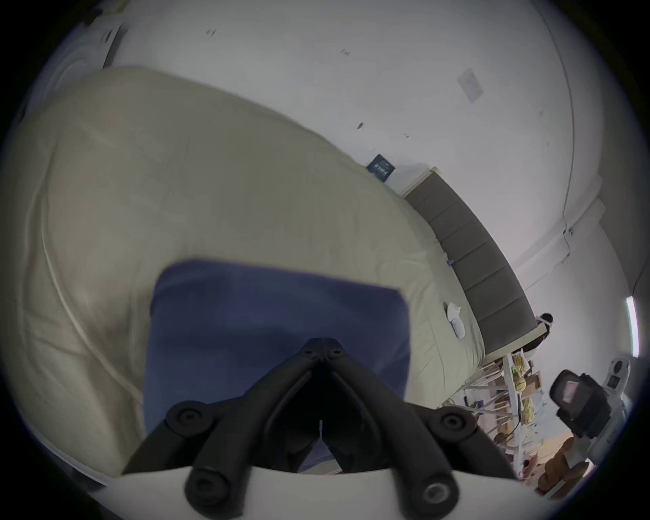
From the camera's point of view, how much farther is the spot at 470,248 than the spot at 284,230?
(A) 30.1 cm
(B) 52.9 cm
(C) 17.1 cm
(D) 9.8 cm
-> B
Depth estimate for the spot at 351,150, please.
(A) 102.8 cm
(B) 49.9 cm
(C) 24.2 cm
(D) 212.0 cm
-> A
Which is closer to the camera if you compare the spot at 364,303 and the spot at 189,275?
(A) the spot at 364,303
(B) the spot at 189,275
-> B
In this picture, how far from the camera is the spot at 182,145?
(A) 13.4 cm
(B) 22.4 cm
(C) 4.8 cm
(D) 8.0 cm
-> B
